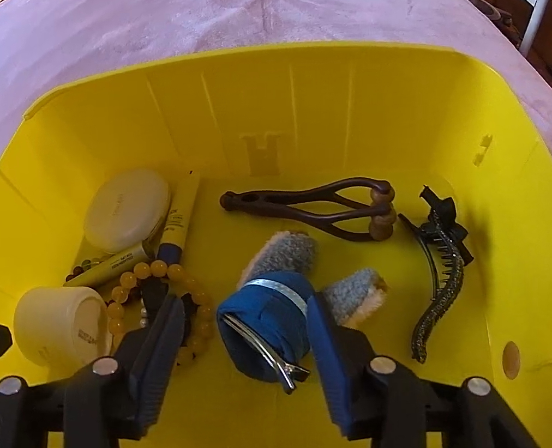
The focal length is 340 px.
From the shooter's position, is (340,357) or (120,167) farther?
(120,167)

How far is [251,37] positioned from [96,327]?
0.383 metres

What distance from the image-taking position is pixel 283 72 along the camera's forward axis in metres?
0.202

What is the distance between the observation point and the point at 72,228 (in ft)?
0.819

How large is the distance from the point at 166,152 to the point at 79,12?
535 millimetres

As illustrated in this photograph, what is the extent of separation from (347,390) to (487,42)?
53.6 cm

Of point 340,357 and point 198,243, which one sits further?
point 198,243

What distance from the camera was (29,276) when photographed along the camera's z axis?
19.4 centimetres

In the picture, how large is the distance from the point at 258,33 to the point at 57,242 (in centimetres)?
35.3

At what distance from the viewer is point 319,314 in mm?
108

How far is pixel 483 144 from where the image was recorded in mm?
196

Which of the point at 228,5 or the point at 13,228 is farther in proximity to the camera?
the point at 228,5

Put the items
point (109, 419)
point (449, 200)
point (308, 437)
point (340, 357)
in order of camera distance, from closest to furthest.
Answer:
1. point (109, 419)
2. point (340, 357)
3. point (308, 437)
4. point (449, 200)

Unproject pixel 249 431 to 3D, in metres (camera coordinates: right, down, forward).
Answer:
(-0.014, 0.129, 0.178)

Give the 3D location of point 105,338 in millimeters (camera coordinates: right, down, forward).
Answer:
(-114, 78, 194)

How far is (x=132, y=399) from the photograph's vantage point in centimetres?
6.8

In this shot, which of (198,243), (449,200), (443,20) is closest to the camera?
(449,200)

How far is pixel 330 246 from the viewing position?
24.0cm

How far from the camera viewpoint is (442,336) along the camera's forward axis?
198 mm

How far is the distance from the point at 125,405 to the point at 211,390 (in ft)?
0.468

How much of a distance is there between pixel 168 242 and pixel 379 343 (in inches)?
6.42

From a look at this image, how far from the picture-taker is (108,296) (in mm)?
224

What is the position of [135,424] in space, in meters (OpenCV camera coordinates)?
(-0.031, 0.046, 0.061)
